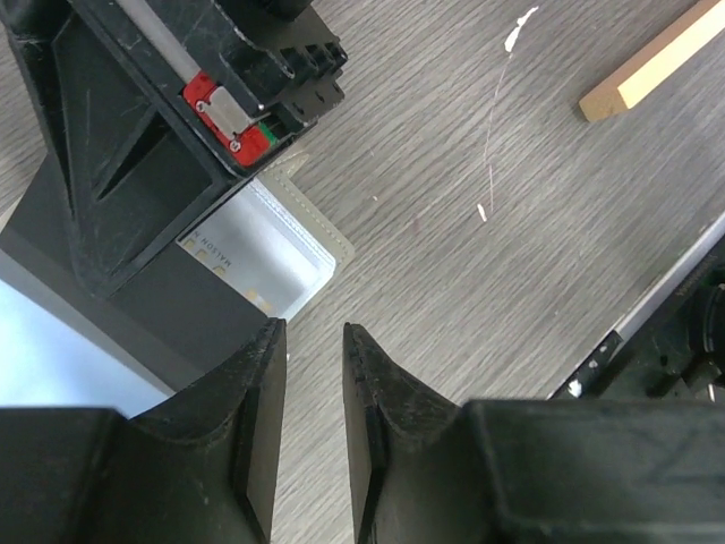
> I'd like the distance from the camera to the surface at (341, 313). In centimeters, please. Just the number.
20.7
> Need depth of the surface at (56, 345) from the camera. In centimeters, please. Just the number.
15.9
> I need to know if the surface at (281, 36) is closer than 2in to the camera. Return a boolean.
false
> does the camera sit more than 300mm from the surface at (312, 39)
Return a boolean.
false
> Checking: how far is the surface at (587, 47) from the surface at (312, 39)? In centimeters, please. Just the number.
18.7
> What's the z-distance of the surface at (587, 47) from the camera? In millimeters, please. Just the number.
253
